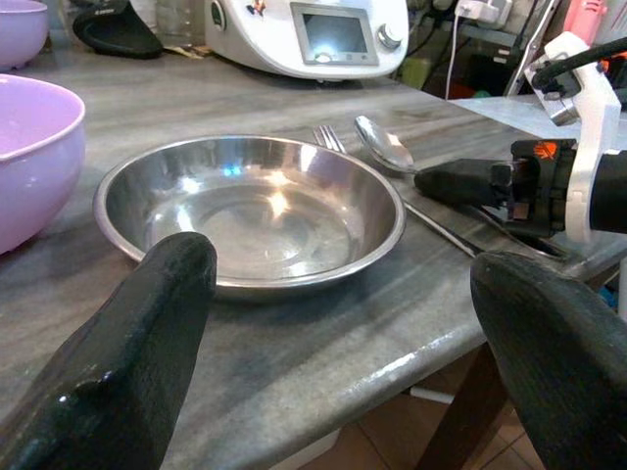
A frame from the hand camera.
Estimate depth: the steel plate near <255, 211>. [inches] The depth is 9.9 in.
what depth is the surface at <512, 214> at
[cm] 25.5 cm.
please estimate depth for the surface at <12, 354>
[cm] 15.1 cm from the camera.
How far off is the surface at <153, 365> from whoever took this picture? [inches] Somewhere near 2.5 in.
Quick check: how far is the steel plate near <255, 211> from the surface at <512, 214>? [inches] I'd say 6.6 in.
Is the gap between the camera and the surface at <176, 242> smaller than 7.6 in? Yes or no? Yes
